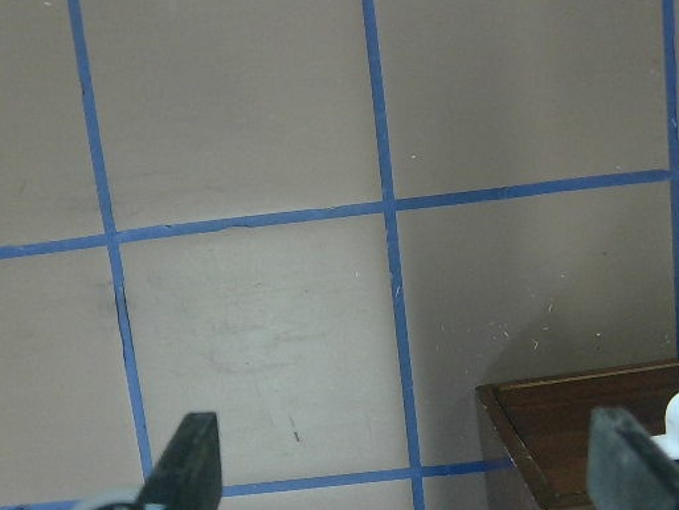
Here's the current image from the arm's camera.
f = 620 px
| distance camera to the spot at (31, 53) | 52.2cm. |
| the spot at (126, 163) depth estimate | 52.8cm. |
| depth reading for the spot at (331, 359) | 53.5cm. |
